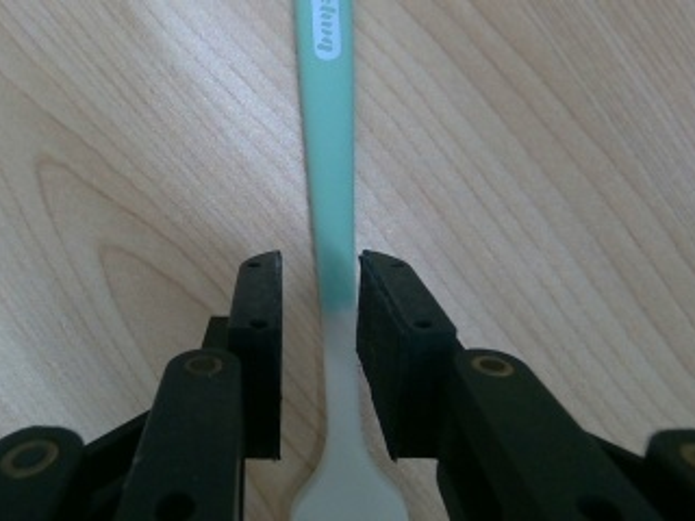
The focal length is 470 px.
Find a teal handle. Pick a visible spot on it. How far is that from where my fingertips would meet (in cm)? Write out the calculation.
Where the fingertips would meet: pixel (318, 287), depth ≈ 11.2 cm
Teal handle: pixel (329, 126), depth ≈ 12.5 cm
Forward = object depth - fingertip depth = 12.5 - 11.2 = 1.3 cm
Right of the fingertips ≈ 0.4 cm
Down from the fingertips ≈ -4.2 cm
Total distance = √(forward² + right² + down²) = √(1.3² + 0.4² + (-4.2)²) = 4.4 cm
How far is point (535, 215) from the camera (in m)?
0.131
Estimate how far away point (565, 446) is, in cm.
5.3
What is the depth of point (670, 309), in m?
0.133
